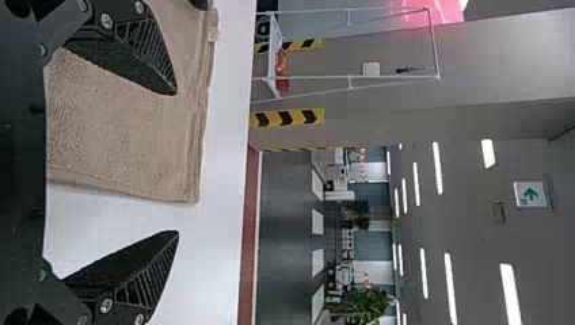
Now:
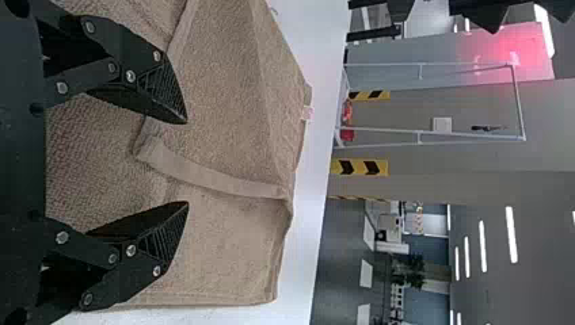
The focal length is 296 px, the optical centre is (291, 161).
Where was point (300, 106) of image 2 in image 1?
[207, 27]
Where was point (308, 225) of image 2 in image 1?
[230, 147]
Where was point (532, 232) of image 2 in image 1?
[453, 165]
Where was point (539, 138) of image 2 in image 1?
[451, 76]
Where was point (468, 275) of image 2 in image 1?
[406, 211]
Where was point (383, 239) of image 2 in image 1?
[330, 189]
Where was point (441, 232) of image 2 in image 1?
[382, 177]
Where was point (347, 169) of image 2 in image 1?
[286, 120]
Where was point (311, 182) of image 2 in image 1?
[228, 107]
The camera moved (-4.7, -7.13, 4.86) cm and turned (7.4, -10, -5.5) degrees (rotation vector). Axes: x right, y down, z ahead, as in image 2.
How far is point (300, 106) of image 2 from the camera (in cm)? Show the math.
Same point in image 1: (207, 27)
Lens distortion: small
Without the rotation = (207, 27) rotated by (-7.4, 10, 5.5) degrees = (274, 69)
Shift in y = 69 − 106 = -37 px
Pixels from centre = 69 − 161 = -92 px
Depth = (focal length × move down − pixels from centre × move ahead) ÷ shift = (296 × (-7.13) − (-92) × 4.86) ÷ (-37) = (-2110.48 − (-447.12)) ÷ (-37) = -1663.36 ÷ (-37) = 45.0 cm
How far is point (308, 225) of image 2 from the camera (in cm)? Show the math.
Same point in image 1: (230, 147)
Lens distortion: small
Without the rotation = (230, 147) rotated by (-7.4, 10, 5.5) degrees = (282, 182)
Shift in y = 182 − 225 = -43 px
Pixels from centre = 182 − 161 = 21 px
Depth = (focal length × move down − pixels from centre × move ahead) ÷ shift = (296 × (-7.13) − 21 × 4.86) ÷ (-43) = (-2110.48 − 102.06) ÷ (-43) = -2212.54 ÷ (-43) = 51.5 cm
